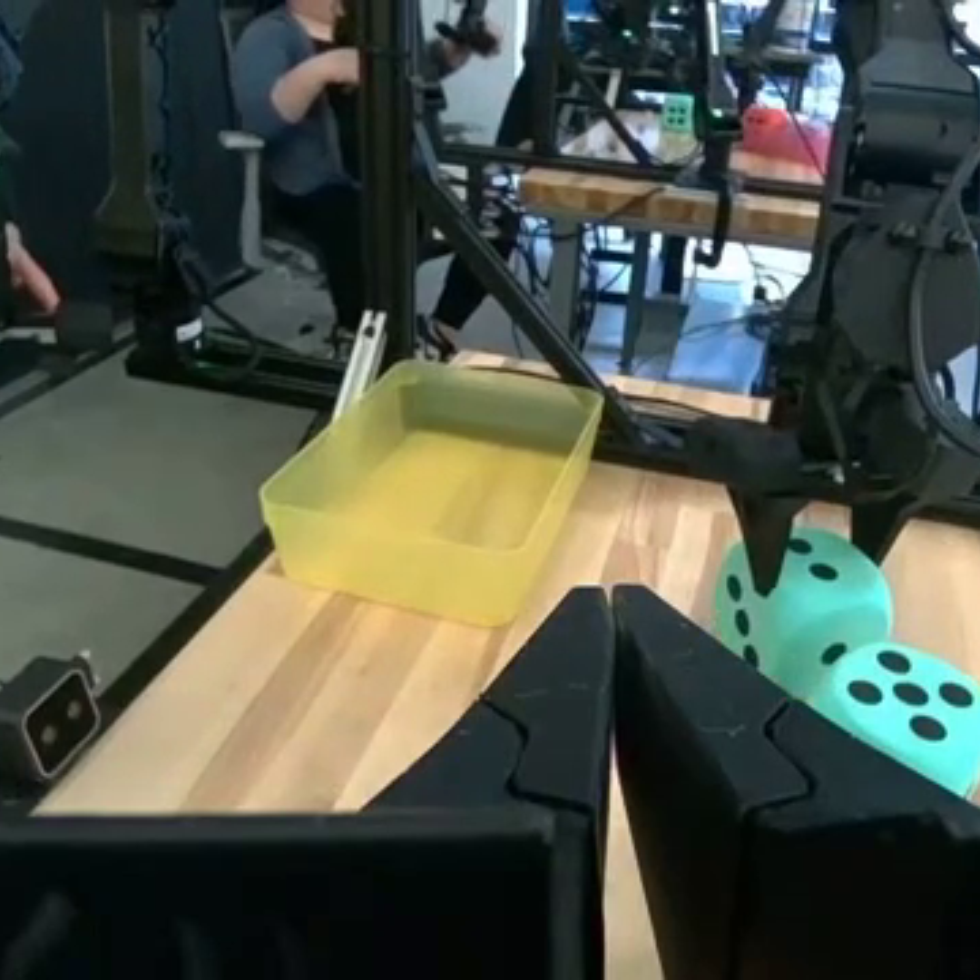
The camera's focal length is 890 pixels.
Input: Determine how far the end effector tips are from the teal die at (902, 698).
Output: 37.9 cm
